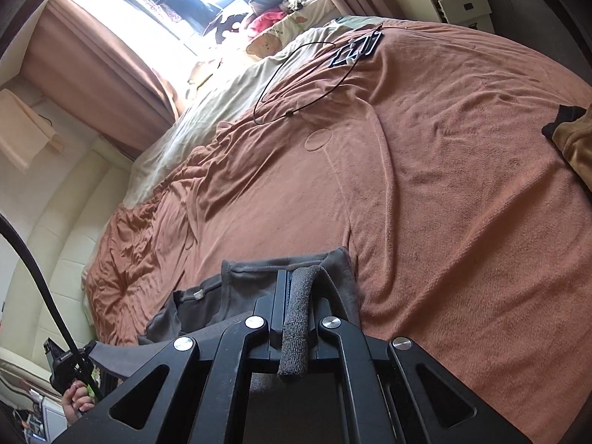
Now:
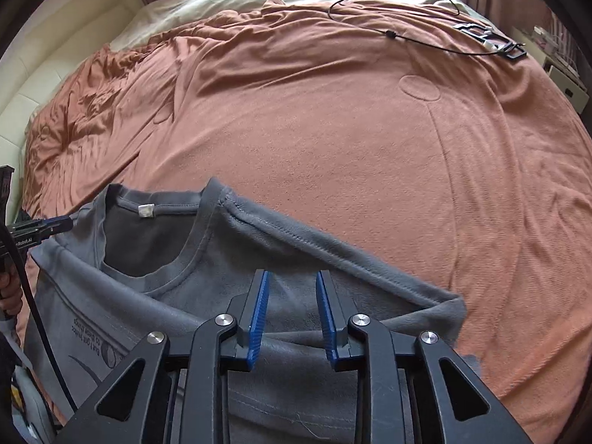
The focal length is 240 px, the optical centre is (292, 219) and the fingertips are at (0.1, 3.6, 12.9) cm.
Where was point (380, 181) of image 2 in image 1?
[301, 216]
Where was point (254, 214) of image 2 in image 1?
[245, 266]
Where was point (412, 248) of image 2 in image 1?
[322, 240]
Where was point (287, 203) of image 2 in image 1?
[262, 253]
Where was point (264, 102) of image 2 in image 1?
[241, 207]
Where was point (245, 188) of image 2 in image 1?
[243, 258]
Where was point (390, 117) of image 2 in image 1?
[303, 174]
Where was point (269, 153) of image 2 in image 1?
[249, 234]
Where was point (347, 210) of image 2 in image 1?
[289, 240]
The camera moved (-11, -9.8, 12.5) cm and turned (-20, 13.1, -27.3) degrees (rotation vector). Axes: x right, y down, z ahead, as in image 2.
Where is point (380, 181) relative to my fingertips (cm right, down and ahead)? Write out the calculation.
Same point in image 1: (301, 216)
Lens distortion: small
With the camera's turn undone = (301, 216) rotated by (20, -13.1, 27.3) degrees = (267, 122)
Shift in x = 267 - 380 = -113 px
Pixels from centre = 267 - 292 = -25 px
Depth = (focal length * move right - pixels from centre * move ahead) / shift = (240 * (-11) - (-25) * 12.5) / (-113) = (-2640 - (-312.5)) / (-113) = -2327.5 / (-113) = 20.6 cm
Right of the camera ≈ 8.0 cm
Down from the camera ≈ -3.5 cm
From the fingertips = (right, down, depth) - fingertips = (8.0, -3.5, 20.6) - (0.1, 3.6, 12.9) = (7.9, -7.1, 7.7) cm
Would the fingertips close on that exact spot? no
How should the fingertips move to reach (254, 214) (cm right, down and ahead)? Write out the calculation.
Same point in image 1: (245, 266)
Lens distortion: small
With the camera's turn undone = (245, 266) rotated by (20, -13.1, 27.3) degrees = (187, 141)
Shift in y = 141 - 214 = -73 px
Pixels from centre = 141 - 219 = -78 px
Depth = (focal length * move down - pixels from centre * move ahead) / shift = (240 * (-9.8) - (-78) * 12.5) / (-73) = (-2352 - (-975)) / (-73) = -1377 / (-73) = 18.9 cm
Right of the camera = (x - centre x) * depth / focal length = (254 - 292) * 18.9 / 240 = -3.0 cm
Down from the camera = (y - centre y) * depth / focal length = (214 - 219) * 18.9 / 240 = -0.4 cm
From the fingertips = (right, down, depth) - fingertips = (-3.0, -0.4, 18.9) - (0.1, 3.6, 12.9) = (-3.1, -4.0, 6.0) cm
Would the fingertips close on that exact spot? no
